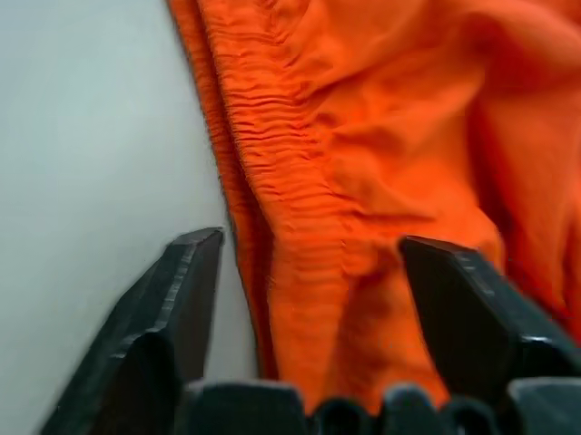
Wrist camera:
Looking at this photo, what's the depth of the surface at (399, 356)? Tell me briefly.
0.10 m.
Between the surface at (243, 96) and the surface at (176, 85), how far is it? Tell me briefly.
Somewhere around 0.02 m.
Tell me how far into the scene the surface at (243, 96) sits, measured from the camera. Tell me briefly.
It's roughly 0.11 m from the lens.
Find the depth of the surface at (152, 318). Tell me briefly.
The camera is 0.06 m from the surface at (152, 318).
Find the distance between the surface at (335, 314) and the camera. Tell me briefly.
I'd say 0.10 m.
